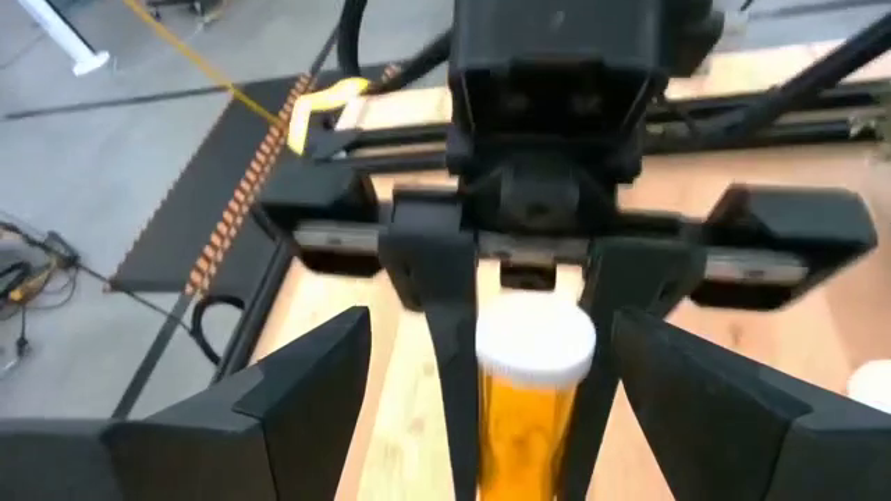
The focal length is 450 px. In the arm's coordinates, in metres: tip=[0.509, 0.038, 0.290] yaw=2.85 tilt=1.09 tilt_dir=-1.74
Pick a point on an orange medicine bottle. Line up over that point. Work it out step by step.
Orange medicine bottle: pixel (536, 336)
Spot straight below the gripper: (490, 333)
Gap right in the picture ~ 0.011 m
Gap up in the picture ~ -0.008 m
Picture right, in the arm's axes = (cos(yaw), sin(yaw)) = (cos(2.85), sin(2.85)) = (-0.958, 0.287)
Picture up, in the arm's axes = (-sin(yaw), cos(yaw)) = (-0.287, -0.958)
Move = gap right * picture right + gap up * picture up = 0.011 * (-0.958, 0.287) + (-0.008) * (-0.287, -0.958) = (-0.008, 0.011) m
New position = tip + move = (0.509, 0.038) + (-0.008, 0.011) = (0.501, 0.049) m
Length of the move = sqrt((-0.008)**2 + 0.011**2) = 0.014 m
Lined up already (within 0.02 m)? 0.014 < 0.02, so yes
